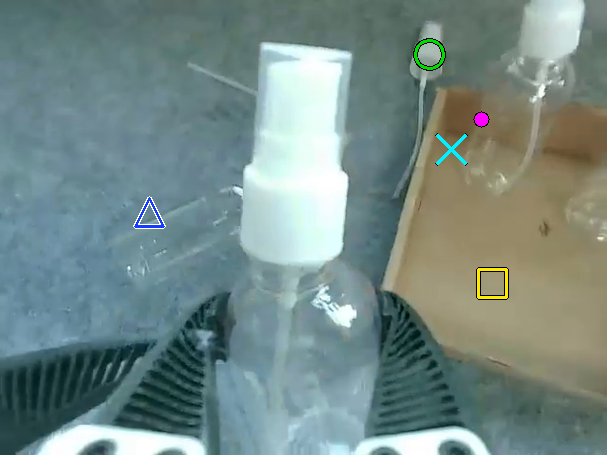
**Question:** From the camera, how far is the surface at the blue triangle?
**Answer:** I'd estimate 308 millimetres.

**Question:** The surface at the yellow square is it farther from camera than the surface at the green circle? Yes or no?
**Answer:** no

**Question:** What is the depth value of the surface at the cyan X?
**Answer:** Looks like 291 millimetres.

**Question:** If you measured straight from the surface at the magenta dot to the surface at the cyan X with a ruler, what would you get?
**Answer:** 26 millimetres or so.

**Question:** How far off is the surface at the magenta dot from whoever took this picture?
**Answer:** I'd estimate 275 millimetres.

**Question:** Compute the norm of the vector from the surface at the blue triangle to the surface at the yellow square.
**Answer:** Roughly 235 millimetres.

